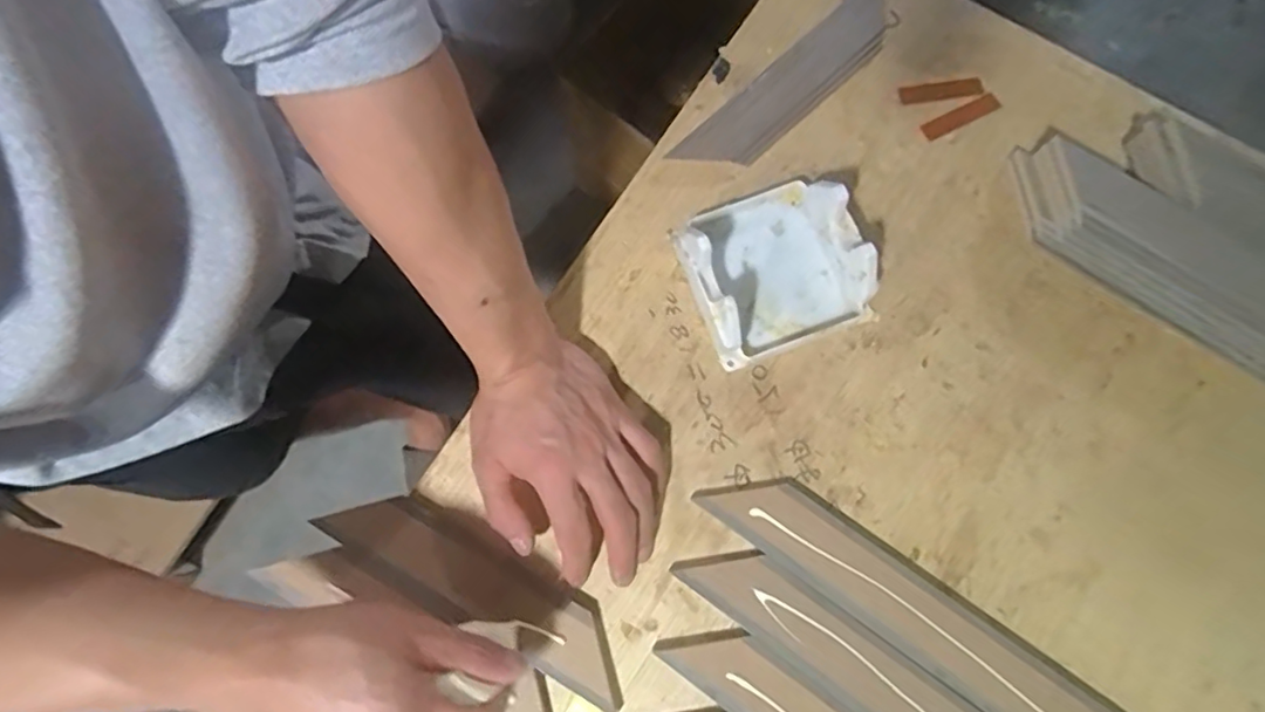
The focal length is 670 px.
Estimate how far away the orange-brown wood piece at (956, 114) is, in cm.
49.2
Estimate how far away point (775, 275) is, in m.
0.42
